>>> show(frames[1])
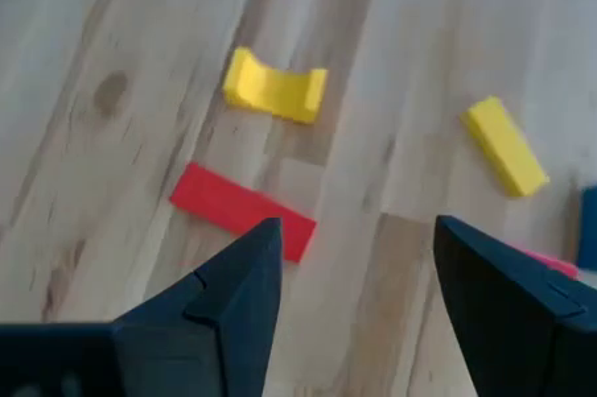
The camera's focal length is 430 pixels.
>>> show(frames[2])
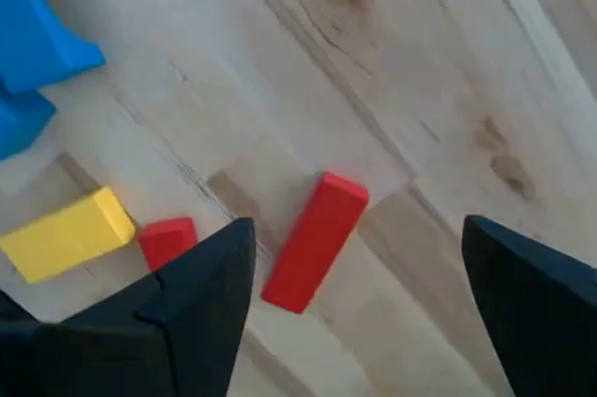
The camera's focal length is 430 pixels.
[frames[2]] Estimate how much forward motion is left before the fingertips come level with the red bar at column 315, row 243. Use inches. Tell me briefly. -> About 3.6 in along the axis.
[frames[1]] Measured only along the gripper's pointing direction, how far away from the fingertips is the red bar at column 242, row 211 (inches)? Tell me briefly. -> Something like 5.7 in.
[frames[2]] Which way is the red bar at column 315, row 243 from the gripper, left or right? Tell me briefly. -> Left, judging by the image.
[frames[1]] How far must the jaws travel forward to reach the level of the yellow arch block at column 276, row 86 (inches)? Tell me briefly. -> About 7.8 in, forward only.
